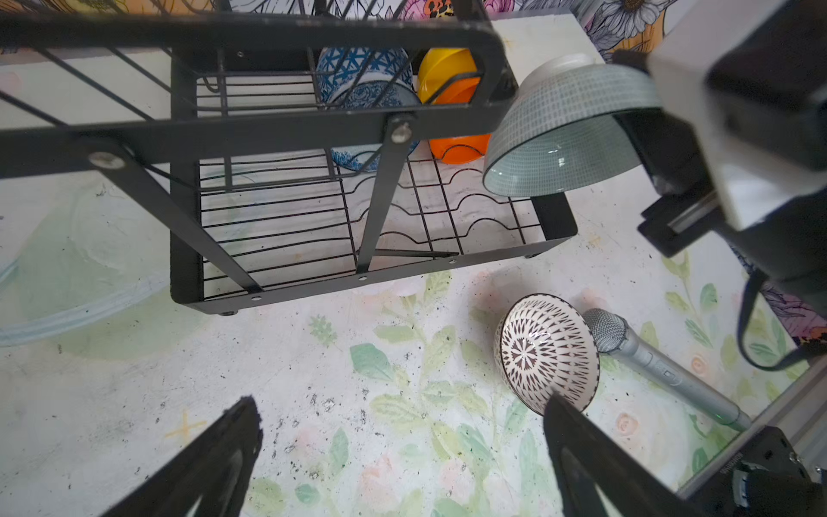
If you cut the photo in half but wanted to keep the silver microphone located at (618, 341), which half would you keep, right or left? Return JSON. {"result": "right"}
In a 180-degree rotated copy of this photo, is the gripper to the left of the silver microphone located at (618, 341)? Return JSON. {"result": "no"}
